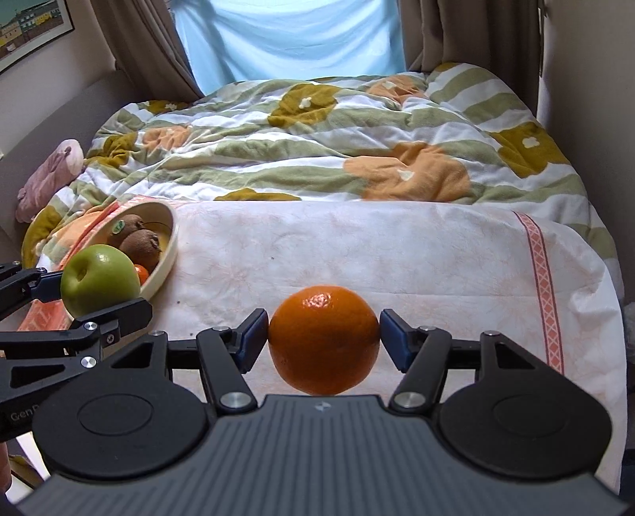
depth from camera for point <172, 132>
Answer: 100.3 cm or so.
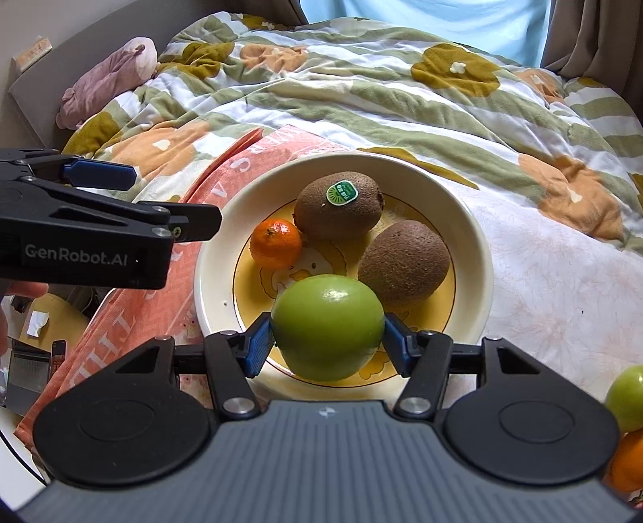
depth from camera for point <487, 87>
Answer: 59.4 cm or so.
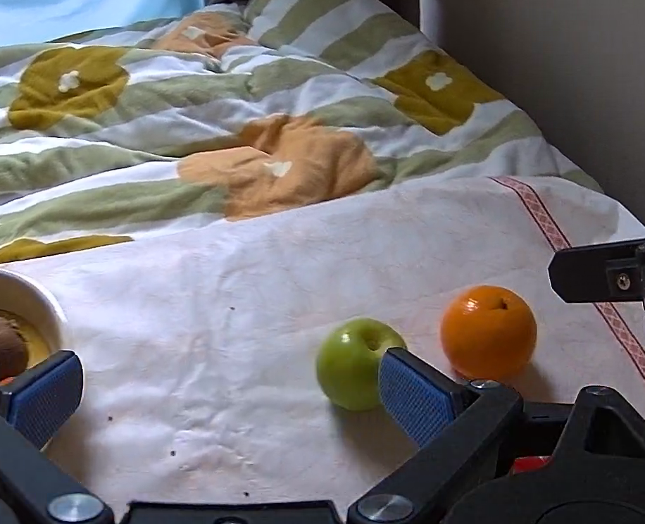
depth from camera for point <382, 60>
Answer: 99.6 cm or so.
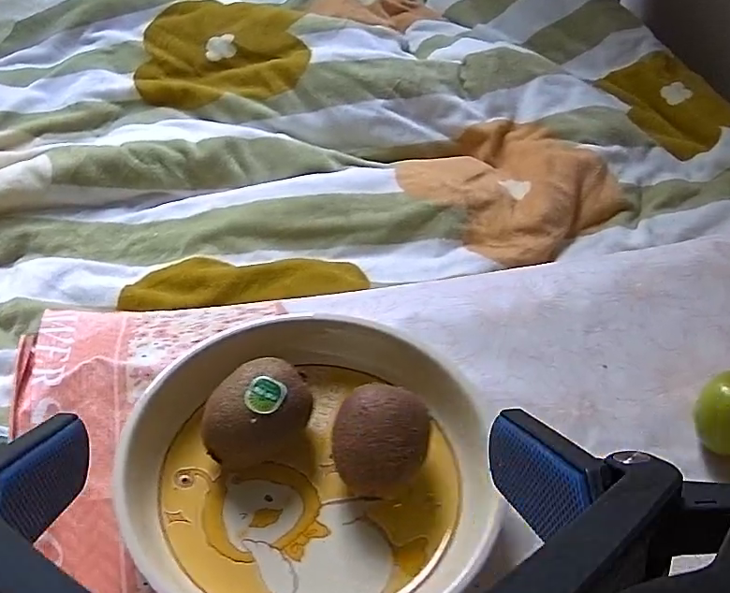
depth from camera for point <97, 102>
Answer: 89.9 cm or so.
